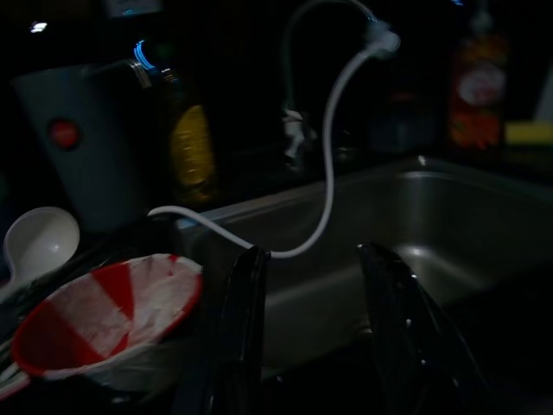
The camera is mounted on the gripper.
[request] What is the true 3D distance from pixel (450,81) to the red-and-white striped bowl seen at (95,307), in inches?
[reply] 26.2
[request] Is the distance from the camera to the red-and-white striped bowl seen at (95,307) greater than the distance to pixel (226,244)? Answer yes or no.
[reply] no
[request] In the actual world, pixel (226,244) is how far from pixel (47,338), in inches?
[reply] 13.4
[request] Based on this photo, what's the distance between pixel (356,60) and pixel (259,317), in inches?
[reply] 21.8
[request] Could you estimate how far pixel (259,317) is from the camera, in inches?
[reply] 3.1
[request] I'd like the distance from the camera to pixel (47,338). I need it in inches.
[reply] 10.0
